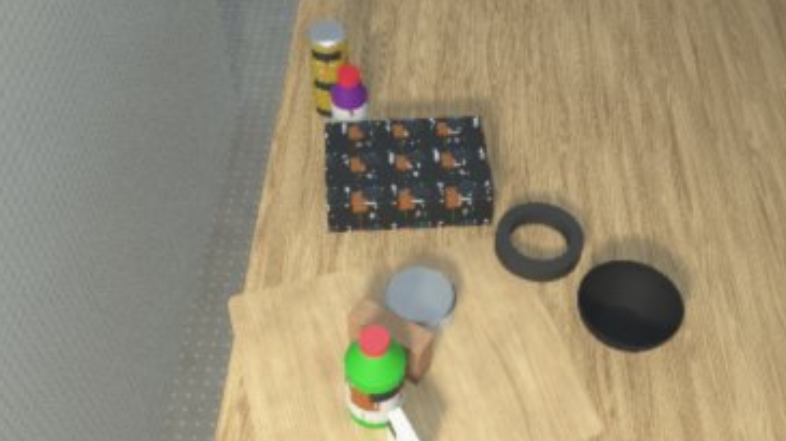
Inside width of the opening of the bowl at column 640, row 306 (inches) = 5
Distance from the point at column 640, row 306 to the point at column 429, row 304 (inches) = 10
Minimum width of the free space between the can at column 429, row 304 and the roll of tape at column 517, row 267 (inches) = 3
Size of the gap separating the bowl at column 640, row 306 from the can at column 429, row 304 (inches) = 5
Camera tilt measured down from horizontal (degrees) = 50
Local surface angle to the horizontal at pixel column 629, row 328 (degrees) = 1
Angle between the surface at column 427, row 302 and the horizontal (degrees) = 0
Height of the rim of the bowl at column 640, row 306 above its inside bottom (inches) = 2
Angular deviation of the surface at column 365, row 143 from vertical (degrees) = 90
